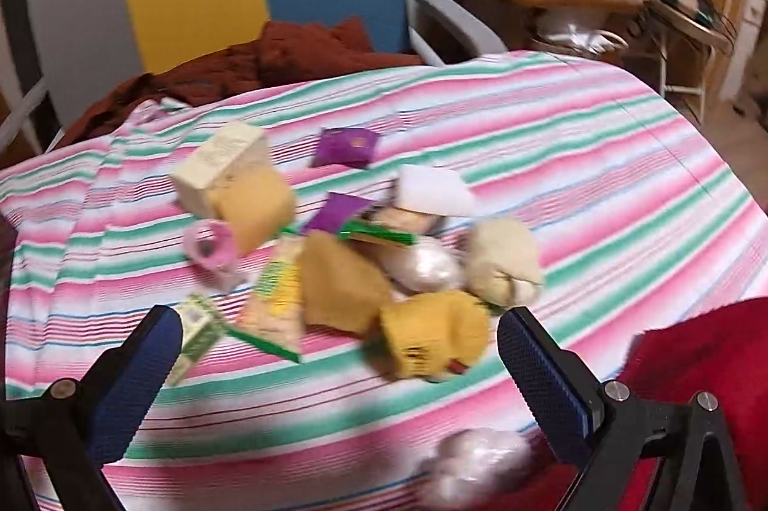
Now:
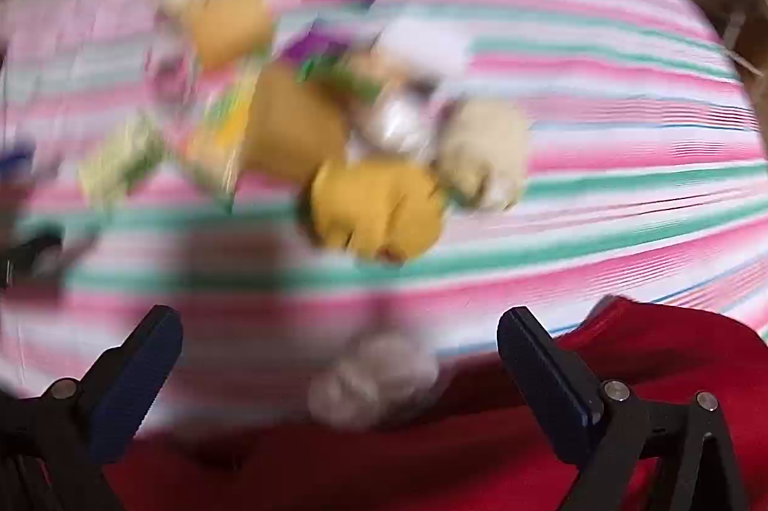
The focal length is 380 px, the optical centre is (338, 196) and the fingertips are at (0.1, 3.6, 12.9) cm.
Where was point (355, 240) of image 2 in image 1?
[427, 362]
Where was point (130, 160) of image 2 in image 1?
[191, 339]
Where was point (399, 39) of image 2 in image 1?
[410, 191]
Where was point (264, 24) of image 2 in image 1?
[285, 202]
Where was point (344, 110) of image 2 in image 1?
[379, 262]
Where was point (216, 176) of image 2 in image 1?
[282, 339]
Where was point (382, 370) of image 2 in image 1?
[480, 455]
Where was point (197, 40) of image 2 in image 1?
[228, 224]
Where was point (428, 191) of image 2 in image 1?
[473, 308]
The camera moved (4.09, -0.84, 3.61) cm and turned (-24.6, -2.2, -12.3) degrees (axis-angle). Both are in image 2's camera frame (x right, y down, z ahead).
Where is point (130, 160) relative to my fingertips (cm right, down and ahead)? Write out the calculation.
Same point in image 1: (191, 339)
Lens distortion: too large to triangulate
Estimated depth ≈ 22.5 cm
Right of the camera ≈ -13.9 cm
Down from the camera ≈ -2.4 cm
Offset = (right, down, depth) − fingertips = (-13.9, -2.4, 22.5) − (0.1, 3.6, 12.9) = (-14.0, -6.0, 9.6) cm
Between the fingers? no
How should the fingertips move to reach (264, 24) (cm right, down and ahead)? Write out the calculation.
Same point in image 1: (285, 202)
Lens distortion: too large to triangulate
Estimated depth ≈ 26.1 cm
Right of the camera ≈ -5.6 cm
Down from the camera ≈ -13.0 cm
Offset = (right, down, depth) − fingertips = (-5.6, -13.0, 26.1) − (0.1, 3.6, 12.9) = (-5.7, -16.6, 13.2) cm
Between the fingers? no
